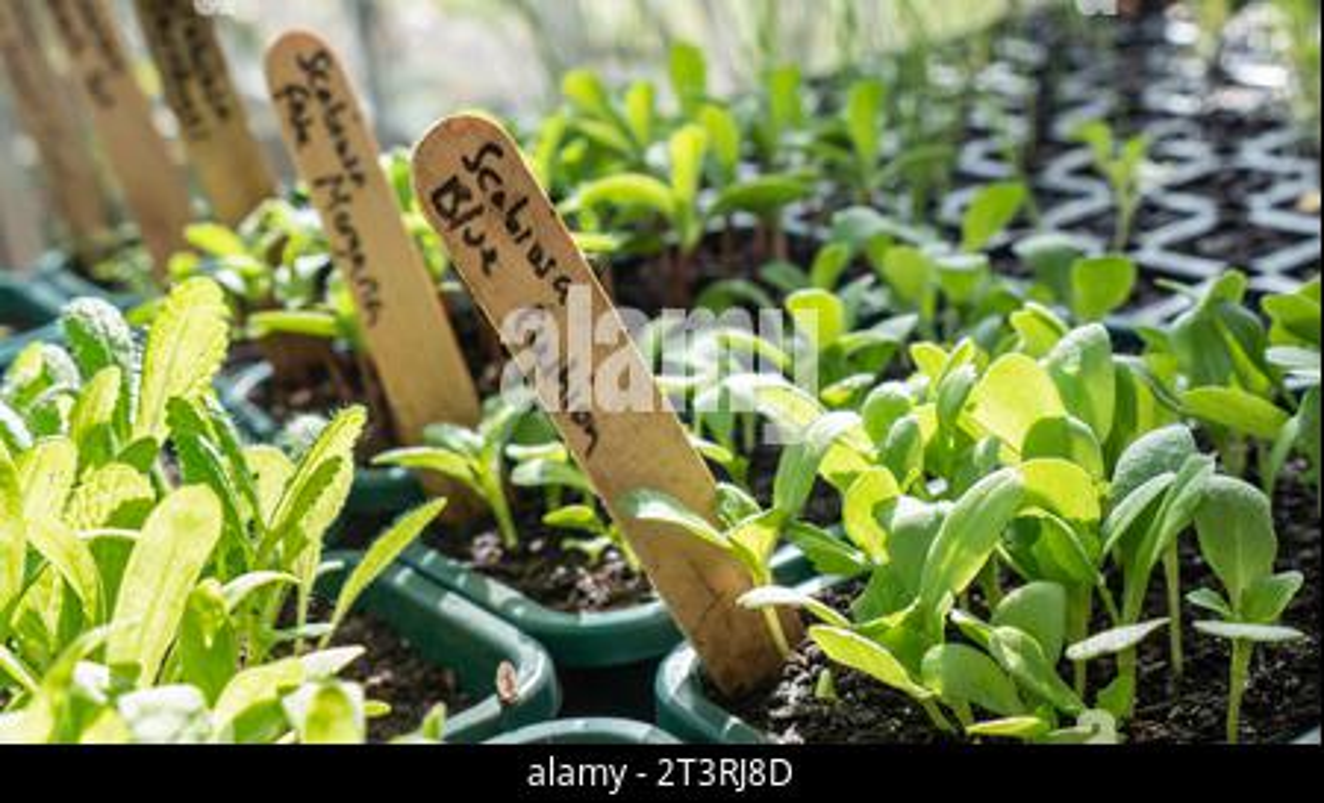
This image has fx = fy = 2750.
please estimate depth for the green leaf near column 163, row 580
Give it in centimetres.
It's roughly 45.6 centimetres from the lens.
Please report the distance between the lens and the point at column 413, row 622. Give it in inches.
That's 23.6 inches.
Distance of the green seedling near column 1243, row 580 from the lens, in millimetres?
The green seedling near column 1243, row 580 sits about 516 millimetres away.
